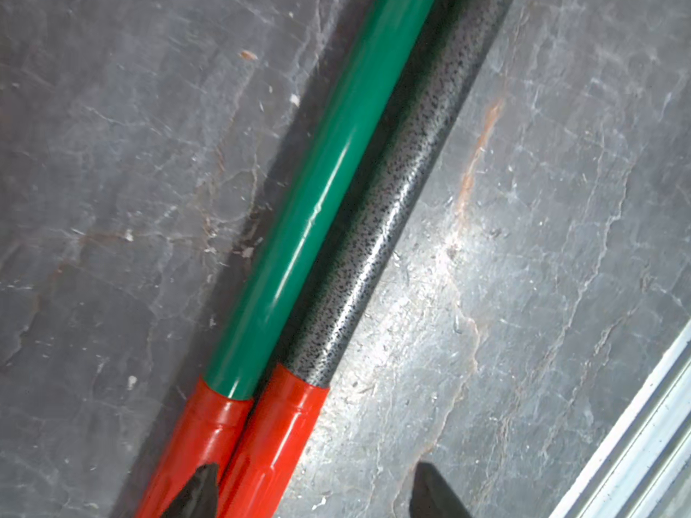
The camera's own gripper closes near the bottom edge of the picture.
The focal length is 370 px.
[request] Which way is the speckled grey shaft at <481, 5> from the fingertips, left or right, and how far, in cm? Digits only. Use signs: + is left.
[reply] -6.4
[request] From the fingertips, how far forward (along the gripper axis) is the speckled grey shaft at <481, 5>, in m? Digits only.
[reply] 0.104
